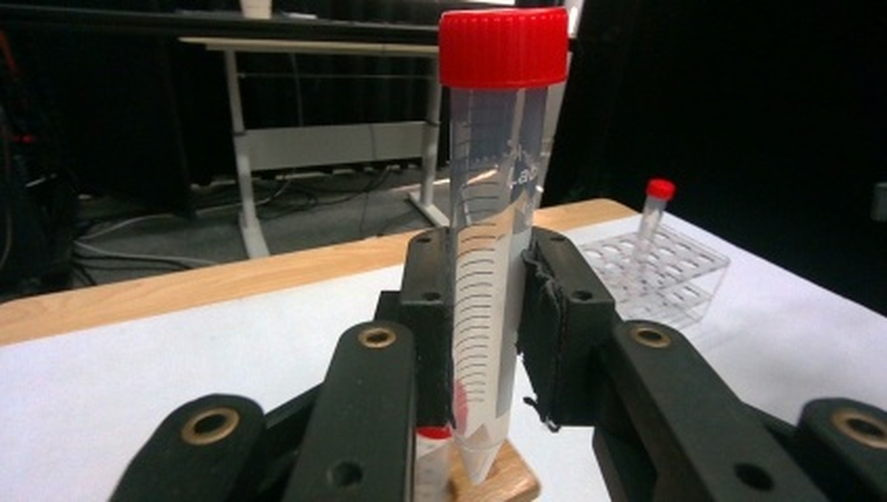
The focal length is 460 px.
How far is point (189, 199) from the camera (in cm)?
152.3
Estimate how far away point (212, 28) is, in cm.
94.2
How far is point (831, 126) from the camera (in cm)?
88.9
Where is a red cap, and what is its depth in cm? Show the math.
Position in the image: (503, 47)
Opposite edges: (440, 48), (565, 48)
Size in the image = 565 - 440 = 125 px
Actual size ≈ 1.8 cm
Distance = focal length * actual size / size in the image = 460 * 1.8 / 125 = 6.6 cm
